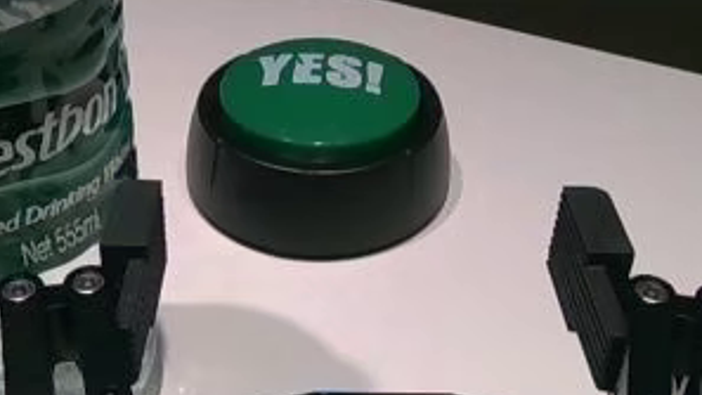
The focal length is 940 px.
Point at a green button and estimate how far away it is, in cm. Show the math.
Location: (310, 98)
Edges: (221, 101), (419, 101)
Size in pixels = 419 - 221 = 198 px
Real size ~ 6.2 cm
Distance from the camera = focal length * real size / size in pixels = 940 * 6.2 / 198 = 29.4 cm
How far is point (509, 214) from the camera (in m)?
0.297
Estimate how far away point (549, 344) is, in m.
0.251
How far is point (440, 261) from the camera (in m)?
0.280
